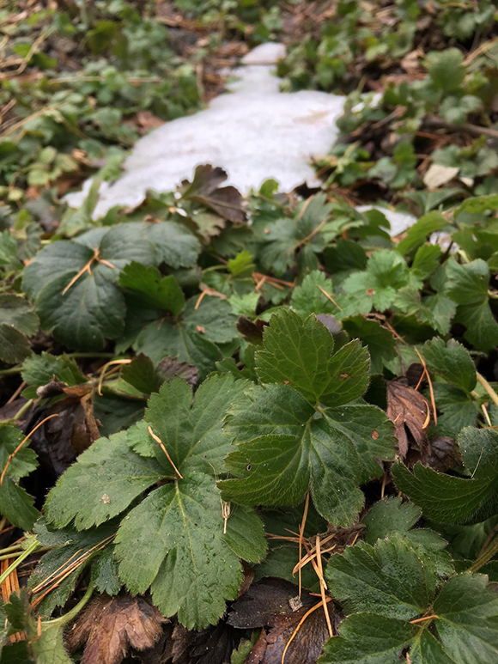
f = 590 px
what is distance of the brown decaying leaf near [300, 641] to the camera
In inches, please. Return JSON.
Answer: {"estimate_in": 8.0}
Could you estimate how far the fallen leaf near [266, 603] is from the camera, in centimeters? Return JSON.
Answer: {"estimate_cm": 21.4}
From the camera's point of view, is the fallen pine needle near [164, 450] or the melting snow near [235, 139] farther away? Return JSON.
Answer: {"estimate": "melting snow"}
